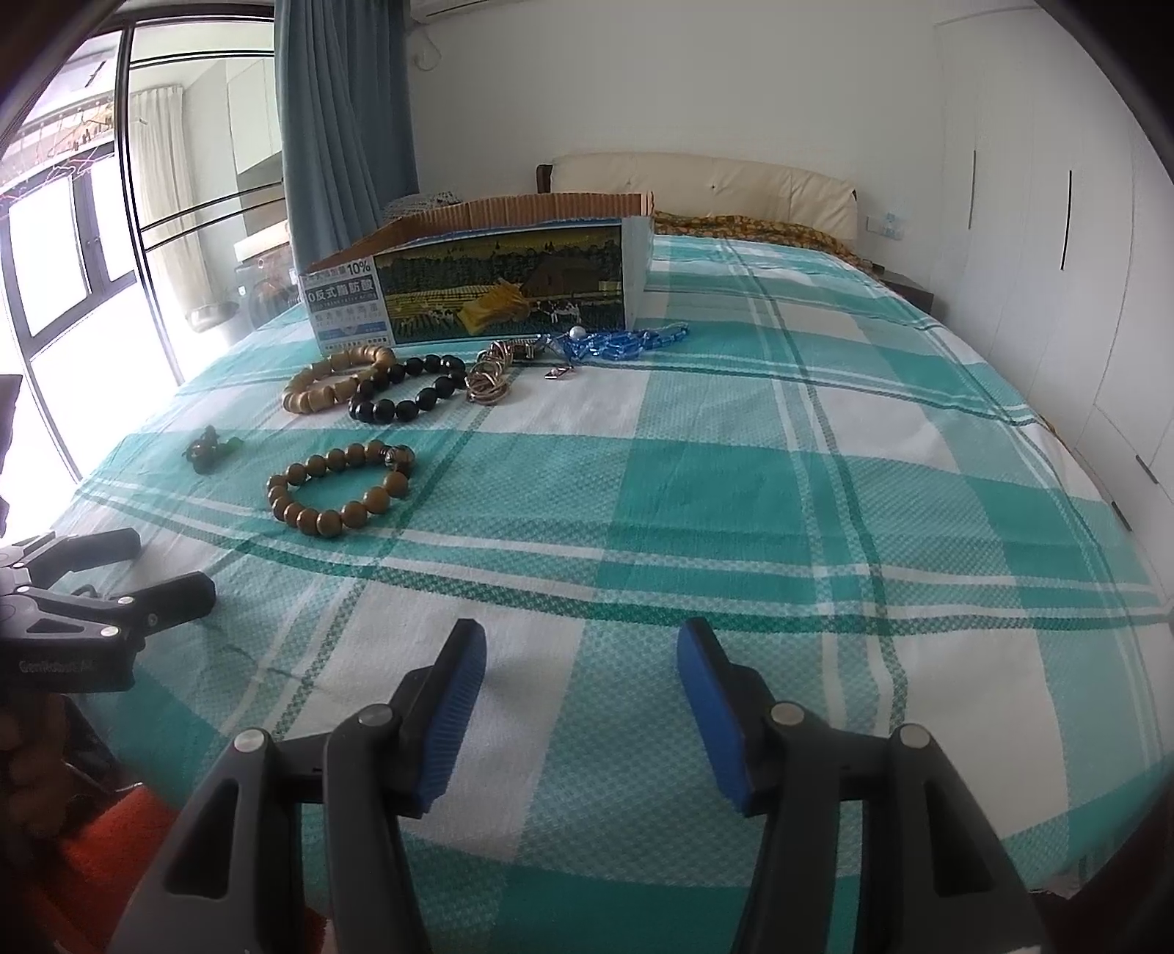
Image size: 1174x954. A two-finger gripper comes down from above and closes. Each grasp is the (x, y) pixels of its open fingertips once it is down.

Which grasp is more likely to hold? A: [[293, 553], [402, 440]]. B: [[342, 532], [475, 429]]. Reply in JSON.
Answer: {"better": "A", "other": "slips"}

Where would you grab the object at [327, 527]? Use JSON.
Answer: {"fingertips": [[261, 502], [426, 462]]}

